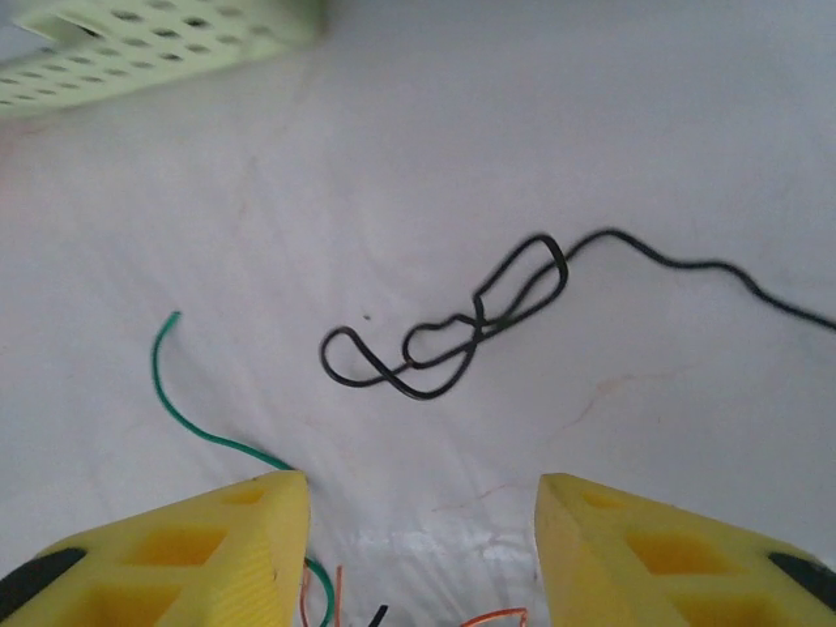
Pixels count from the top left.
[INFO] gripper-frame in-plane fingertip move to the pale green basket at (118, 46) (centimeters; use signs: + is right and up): [-10.9, 7.6]
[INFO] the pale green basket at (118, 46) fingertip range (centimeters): 18.9
